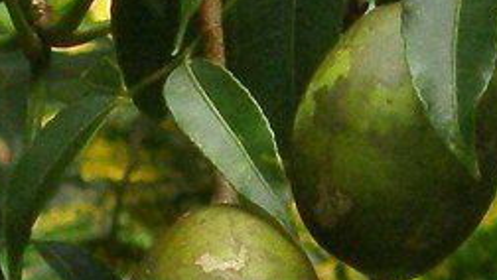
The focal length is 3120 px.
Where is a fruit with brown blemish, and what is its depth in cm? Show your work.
Pixel: (389, 158)
Edges: (352, 26), (421, 273)
Apparent span = √((421 - 352)² + (273 - 26)²) = 256 px
True span ≈ 6.7 cm
Distance = focal length × true span / apparent span = 3120 × 6.7 / 256 = 81.7 cm
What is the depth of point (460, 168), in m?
0.823
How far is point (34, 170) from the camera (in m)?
0.864
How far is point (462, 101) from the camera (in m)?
0.795
